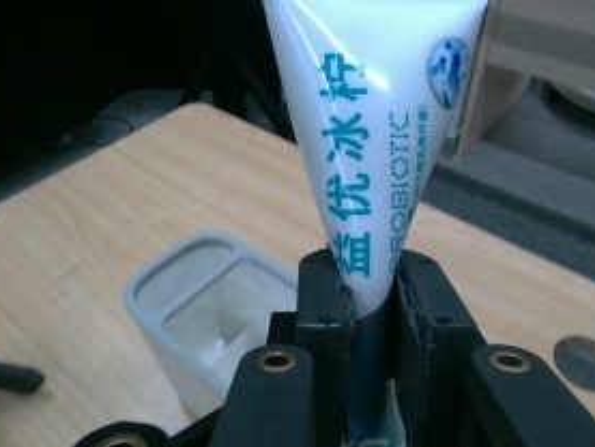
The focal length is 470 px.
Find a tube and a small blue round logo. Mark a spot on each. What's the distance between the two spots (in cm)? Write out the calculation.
Tube: at (372, 54), depth ≈ 7.1 cm
Small blue round logo: at (450, 52), depth ≈ 7.2 cm
Difference in the image plane ≈ 1.2 cm
Depth difference = 7.2 - 7.1 = 0.1 cm
Total distance = √(difference in the image plane² + depth difference²) = √(1.2² + 0.1²) = 1.2 cm
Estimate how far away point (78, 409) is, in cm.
33.6
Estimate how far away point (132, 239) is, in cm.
45.4
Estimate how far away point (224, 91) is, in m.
1.572
